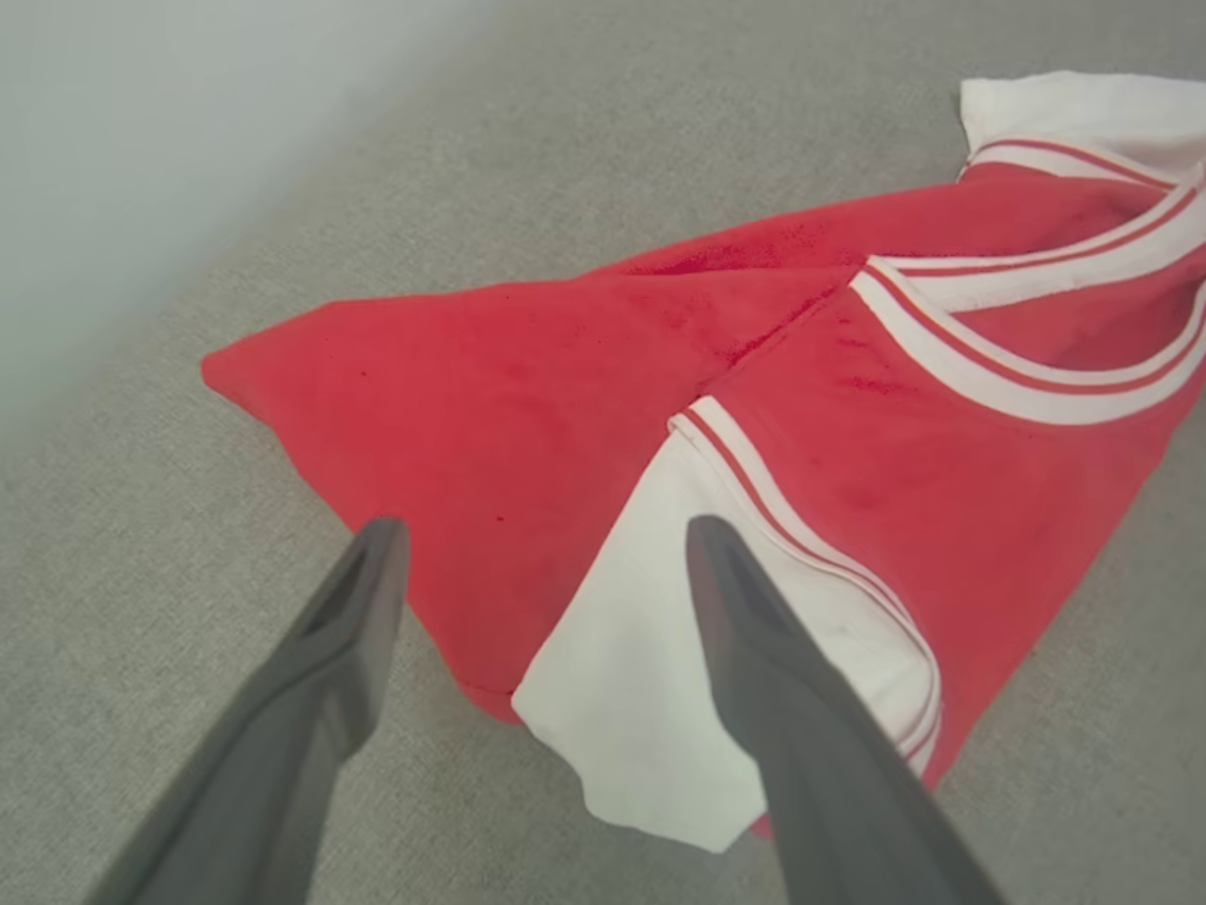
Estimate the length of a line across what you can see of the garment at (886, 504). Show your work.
Real size ≈ 19.1 cm
Edges: (786, 216), (966, 733)
Size in the image = sqrt((966 - 786)^2 + (733 - 216)^2) = 547 px
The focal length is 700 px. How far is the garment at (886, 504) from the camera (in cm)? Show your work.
Distance from the camera = focal length * real size / size in the image = 700 * 19.1 / 547 = 24.4 cm
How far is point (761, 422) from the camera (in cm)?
23.3
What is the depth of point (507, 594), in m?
0.213
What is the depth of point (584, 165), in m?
0.328
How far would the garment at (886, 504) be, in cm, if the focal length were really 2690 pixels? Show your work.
Distance from the camera = focal length * real size / size in the image = 2690 * 19.1 / 547 = 93.9 cm
